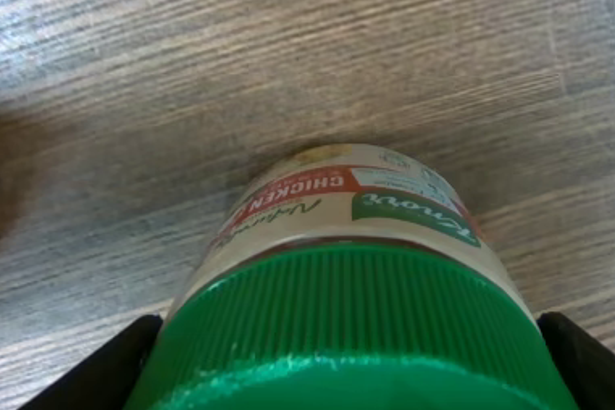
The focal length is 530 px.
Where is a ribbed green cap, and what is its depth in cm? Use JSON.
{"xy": [349, 346], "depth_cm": 5.4}
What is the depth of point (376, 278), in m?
0.065
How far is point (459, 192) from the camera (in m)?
0.140
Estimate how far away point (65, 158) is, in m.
0.130
